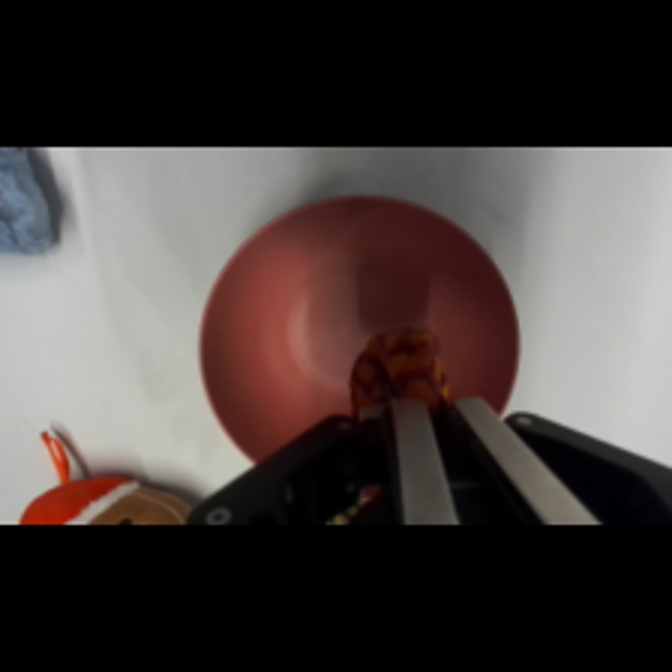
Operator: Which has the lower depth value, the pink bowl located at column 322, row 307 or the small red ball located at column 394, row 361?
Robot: Of the two, the pink bowl located at column 322, row 307 and the small red ball located at column 394, row 361, the one nearest the camera is the small red ball.
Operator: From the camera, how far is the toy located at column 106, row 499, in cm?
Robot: From the viewpoint of this photo, the toy located at column 106, row 499 is 24.8 cm away.
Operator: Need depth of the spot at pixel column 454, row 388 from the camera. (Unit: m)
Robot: Along the camera's viewing axis, the spot at pixel column 454, row 388 is 0.227 m out.
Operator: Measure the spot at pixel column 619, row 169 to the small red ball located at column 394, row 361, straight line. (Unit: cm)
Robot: The real-world distance between the spot at pixel column 619, row 169 and the small red ball located at column 394, row 361 is approximately 20.5 cm.
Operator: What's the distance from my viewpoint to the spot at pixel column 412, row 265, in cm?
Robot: Along the camera's viewing axis, the spot at pixel column 412, row 265 is 22.1 cm out.
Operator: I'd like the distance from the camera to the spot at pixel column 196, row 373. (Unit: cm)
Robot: The spot at pixel column 196, row 373 has a depth from the camera of 26.1 cm.
